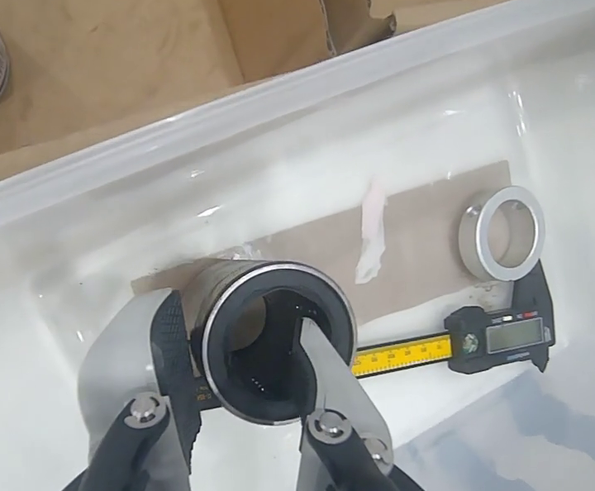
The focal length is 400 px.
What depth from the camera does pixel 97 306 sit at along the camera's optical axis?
0.160 metres

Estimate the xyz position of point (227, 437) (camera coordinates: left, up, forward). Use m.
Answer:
(0.034, -0.095, 0.182)

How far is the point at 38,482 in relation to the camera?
0.478 feet

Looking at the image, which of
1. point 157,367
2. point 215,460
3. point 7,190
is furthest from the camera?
point 215,460

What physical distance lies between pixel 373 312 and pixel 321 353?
10.6cm

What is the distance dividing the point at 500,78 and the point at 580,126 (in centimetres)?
7.2

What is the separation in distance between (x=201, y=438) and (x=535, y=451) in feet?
0.576

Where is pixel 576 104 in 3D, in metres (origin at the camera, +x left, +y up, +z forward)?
(-0.169, 0.085, 0.275)

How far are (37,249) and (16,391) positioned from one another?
62 millimetres

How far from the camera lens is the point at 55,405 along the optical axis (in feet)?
0.494

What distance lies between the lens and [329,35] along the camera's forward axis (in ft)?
0.442

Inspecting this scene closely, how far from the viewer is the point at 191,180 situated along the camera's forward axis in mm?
178

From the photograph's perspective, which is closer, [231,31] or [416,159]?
[231,31]

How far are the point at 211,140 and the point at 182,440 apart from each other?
0.237ft

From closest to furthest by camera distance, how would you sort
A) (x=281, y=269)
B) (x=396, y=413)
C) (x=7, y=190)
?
(x=7, y=190) < (x=281, y=269) < (x=396, y=413)

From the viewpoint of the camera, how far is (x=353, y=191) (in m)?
0.210

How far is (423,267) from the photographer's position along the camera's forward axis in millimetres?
226

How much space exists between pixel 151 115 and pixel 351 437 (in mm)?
148

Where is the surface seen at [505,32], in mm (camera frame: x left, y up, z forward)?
(-54, 55, 120)

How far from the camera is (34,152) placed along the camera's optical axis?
151 millimetres

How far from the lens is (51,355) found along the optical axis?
5.97 inches

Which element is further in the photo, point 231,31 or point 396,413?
point 396,413

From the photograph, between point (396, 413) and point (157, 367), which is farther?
point (396, 413)
